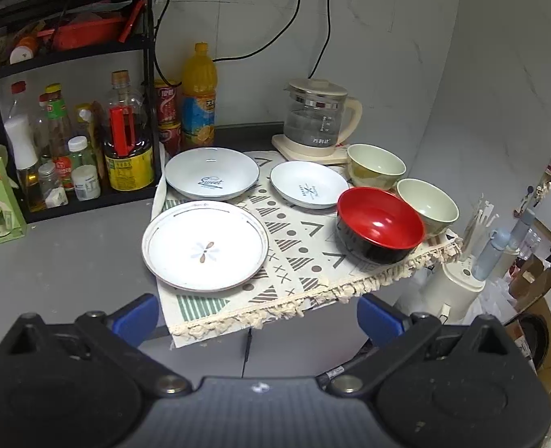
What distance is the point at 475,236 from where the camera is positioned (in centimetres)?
90.0

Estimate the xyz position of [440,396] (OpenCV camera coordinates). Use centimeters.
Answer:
(3.7, 3.8, 5.1)

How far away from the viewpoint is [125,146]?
499mm

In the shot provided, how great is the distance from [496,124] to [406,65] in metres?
0.43

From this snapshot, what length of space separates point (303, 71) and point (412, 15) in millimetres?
510

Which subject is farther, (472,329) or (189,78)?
(189,78)

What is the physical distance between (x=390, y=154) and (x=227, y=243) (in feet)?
1.65

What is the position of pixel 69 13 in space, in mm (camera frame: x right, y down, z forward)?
(-370, -389, 348)

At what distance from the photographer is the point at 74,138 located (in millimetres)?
473

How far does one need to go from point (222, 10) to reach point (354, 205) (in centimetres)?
55.0

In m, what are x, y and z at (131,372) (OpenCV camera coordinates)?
(-0.034, 0.036, 0.061)

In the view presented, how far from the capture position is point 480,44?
0.83 m

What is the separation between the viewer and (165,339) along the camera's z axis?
1.402 feet

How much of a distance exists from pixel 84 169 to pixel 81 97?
19.8 cm

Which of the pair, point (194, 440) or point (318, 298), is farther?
point (318, 298)

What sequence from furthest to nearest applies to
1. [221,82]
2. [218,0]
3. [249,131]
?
[249,131] → [221,82] → [218,0]

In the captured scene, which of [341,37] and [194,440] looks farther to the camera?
[341,37]

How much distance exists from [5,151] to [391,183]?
91.0 cm

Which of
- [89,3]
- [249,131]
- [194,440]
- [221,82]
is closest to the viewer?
[194,440]

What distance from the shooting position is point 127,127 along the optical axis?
0.50 m

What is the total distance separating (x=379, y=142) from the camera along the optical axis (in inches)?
45.11

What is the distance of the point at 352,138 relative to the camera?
41.63 inches

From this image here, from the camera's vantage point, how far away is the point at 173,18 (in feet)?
1.79
